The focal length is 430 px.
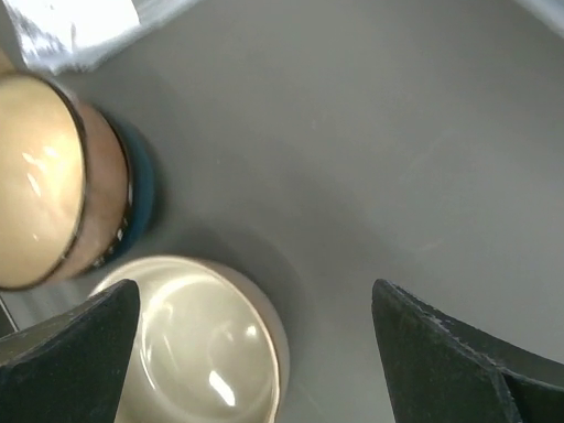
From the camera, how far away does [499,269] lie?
0.861 feet

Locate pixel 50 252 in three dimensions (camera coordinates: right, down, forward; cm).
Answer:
(-15.2, 2.7, 27.5)

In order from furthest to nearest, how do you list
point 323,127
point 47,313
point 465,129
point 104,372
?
point 47,313 → point 323,127 → point 465,129 → point 104,372

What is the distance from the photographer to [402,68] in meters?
0.283

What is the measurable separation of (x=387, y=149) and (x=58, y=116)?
0.680 ft

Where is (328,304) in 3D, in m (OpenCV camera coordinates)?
(0.031, 0.063, 0.291)

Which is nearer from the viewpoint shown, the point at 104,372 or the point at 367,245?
the point at 104,372

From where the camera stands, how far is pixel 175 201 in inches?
12.84

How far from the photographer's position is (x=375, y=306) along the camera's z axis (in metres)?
0.146

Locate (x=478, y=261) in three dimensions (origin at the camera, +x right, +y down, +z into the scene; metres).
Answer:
(0.120, 0.031, 0.266)

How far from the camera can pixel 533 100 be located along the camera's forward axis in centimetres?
26.1

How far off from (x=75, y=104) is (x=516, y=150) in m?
0.255

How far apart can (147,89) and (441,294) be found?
0.855 feet

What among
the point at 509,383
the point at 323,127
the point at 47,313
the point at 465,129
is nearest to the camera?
the point at 509,383

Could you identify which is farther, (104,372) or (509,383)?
(104,372)

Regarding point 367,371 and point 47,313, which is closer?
point 367,371

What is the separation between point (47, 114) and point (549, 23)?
30.5cm

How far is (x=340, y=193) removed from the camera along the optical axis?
292mm

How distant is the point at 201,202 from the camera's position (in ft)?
1.051

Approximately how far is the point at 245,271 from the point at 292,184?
7.1cm

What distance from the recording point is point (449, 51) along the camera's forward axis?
27.6 centimetres

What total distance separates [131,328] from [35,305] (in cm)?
28.2

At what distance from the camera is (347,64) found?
294 mm
